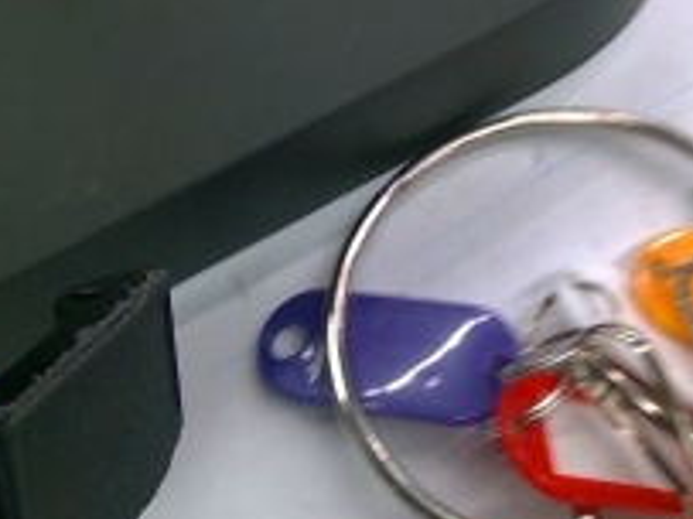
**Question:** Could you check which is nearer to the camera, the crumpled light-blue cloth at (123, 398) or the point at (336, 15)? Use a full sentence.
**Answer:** This image doesn't seem to have a crumpled light-blue cloth in it.

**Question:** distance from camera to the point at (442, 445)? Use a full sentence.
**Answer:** The range from the camera to the point at (442, 445) is 130 mm.

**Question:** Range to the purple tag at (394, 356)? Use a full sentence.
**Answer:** The purple tag at (394, 356) lies at roughly 128 mm from the camera.

